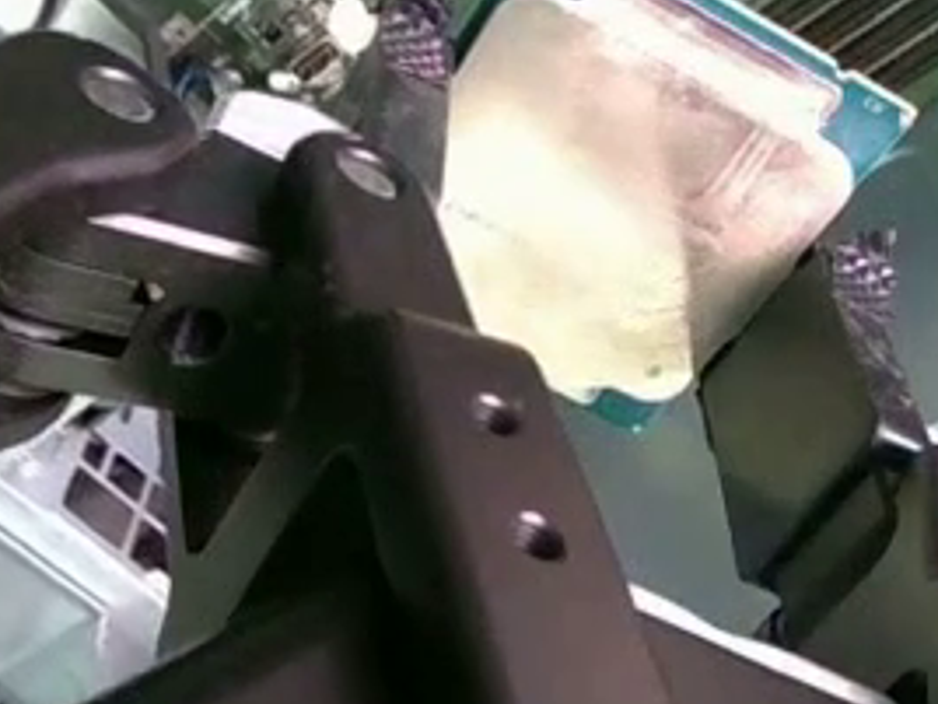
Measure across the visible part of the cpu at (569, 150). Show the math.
Actual span ≈ 4.2 cm
Edges: (449, 80), (781, 275)
Apparent span = √((781 - 449)² + (275 - 80)²) = 385 px
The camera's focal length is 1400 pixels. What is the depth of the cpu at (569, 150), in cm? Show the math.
Depth = focal length × actual span / apparent span = 1400 × 4.2 / 385 = 15.3 cm
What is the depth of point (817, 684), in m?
0.09
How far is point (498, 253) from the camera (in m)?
0.15
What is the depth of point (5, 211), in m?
0.09
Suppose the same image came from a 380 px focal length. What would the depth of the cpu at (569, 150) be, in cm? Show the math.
Depth = focal length × actual span / apparent span = 380 × 4.2 / 385 = 4.1 cm
